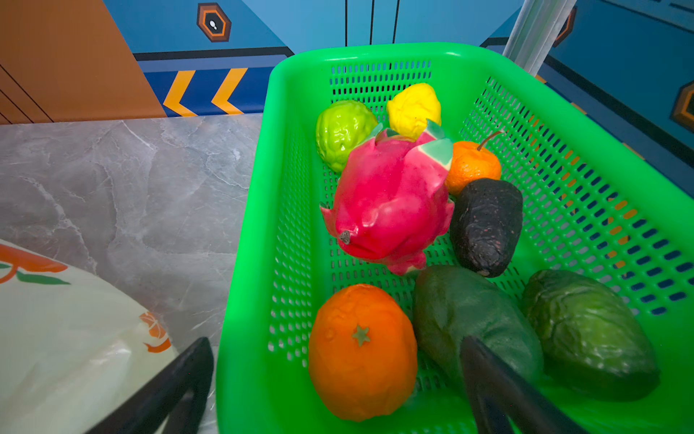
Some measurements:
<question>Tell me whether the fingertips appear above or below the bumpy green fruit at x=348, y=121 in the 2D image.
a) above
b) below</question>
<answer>b</answer>
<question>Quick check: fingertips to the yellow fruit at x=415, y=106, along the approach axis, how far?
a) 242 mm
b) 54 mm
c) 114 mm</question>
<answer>a</answer>
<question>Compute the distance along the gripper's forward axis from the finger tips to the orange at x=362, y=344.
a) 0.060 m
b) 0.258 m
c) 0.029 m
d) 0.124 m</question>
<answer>c</answer>
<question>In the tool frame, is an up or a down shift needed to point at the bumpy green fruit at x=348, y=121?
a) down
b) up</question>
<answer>b</answer>
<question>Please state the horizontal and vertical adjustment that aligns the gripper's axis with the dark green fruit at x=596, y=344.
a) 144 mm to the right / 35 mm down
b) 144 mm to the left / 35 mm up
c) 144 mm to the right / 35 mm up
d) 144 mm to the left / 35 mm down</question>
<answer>a</answer>
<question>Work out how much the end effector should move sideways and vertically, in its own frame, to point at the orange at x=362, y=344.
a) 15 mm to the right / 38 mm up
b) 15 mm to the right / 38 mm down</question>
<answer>b</answer>
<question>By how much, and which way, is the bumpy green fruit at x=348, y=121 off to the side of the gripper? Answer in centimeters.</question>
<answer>1.2 cm to the right</answer>
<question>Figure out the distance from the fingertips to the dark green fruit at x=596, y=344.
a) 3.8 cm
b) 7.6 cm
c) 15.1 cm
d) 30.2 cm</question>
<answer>c</answer>
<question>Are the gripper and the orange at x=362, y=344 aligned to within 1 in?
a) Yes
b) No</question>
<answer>b</answer>
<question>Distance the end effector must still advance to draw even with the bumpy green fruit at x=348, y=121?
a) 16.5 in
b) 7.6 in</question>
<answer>b</answer>
